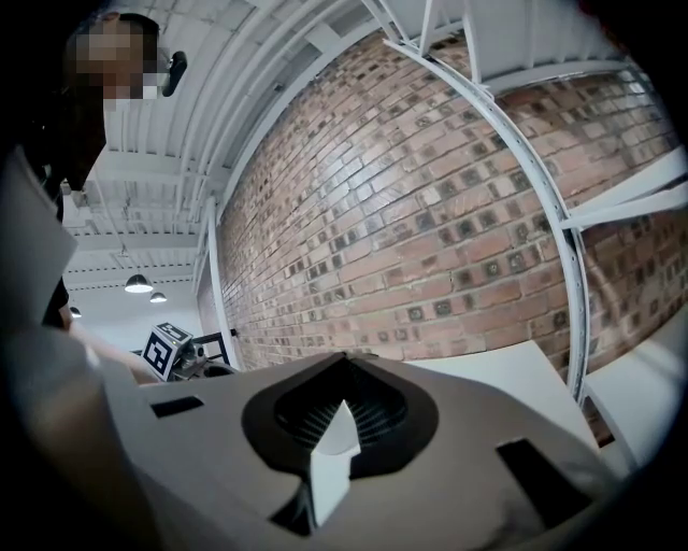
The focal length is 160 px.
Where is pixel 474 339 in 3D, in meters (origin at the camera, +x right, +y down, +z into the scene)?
(0.351, 0.179, 0.353)

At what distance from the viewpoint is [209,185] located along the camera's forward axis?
1.60 metres

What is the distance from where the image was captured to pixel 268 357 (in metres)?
1.10

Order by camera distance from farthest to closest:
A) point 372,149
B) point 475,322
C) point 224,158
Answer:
point 224,158, point 372,149, point 475,322

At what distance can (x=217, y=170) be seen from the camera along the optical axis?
5.227 ft

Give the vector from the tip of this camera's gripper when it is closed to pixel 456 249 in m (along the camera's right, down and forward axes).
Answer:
(0.300, -0.118, 0.270)

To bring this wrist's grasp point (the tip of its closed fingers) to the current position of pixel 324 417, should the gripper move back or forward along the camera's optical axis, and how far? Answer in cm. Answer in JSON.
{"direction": "back", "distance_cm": 2.7}

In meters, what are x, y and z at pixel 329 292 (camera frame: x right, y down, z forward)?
(-0.064, 0.076, 0.656)

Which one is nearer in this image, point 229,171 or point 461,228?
point 461,228

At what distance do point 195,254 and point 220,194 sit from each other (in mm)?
1827

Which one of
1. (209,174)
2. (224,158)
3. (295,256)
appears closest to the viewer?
(295,256)

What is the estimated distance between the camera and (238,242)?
4.331 feet

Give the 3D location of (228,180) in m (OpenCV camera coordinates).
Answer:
(-1.537, -1.232, 1.694)

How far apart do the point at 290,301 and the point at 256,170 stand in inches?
42.32

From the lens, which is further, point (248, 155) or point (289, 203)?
point (248, 155)

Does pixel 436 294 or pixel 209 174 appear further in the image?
pixel 209 174

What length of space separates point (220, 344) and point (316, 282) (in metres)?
1.62

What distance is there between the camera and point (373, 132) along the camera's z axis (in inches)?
19.04

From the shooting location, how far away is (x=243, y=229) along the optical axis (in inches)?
48.20

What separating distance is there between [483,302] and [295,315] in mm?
794

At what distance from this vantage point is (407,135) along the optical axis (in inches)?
16.23

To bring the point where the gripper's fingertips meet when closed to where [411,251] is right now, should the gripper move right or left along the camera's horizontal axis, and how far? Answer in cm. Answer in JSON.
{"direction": "right", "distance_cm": 20.0}

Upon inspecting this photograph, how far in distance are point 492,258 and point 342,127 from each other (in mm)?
745

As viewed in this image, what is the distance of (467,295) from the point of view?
0.37 metres

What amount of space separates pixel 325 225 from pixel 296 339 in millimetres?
616

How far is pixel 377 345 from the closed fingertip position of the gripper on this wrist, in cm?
49.0

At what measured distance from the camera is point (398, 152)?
17.38 inches
